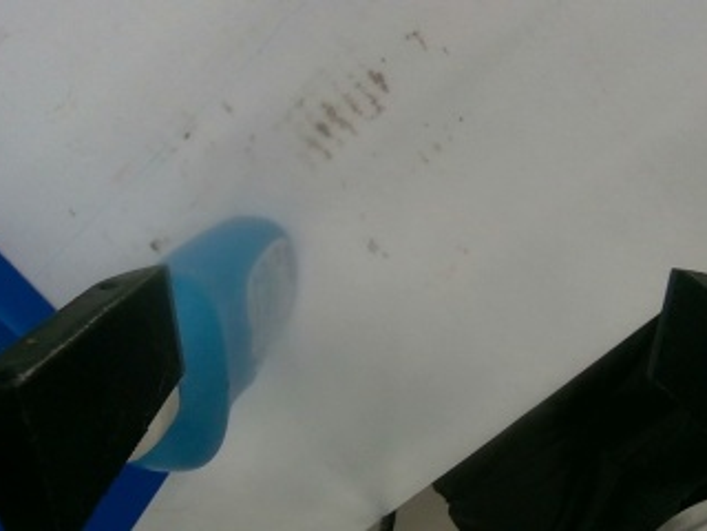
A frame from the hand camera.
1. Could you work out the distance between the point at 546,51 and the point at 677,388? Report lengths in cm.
25.8
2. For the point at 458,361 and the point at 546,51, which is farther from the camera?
point at 458,361
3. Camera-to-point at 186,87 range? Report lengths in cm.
30.2
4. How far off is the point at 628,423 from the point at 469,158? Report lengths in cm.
31.1
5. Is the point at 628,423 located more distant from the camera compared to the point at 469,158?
yes
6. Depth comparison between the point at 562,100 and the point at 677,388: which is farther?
point at 562,100
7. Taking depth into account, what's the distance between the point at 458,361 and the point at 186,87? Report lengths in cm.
25.3
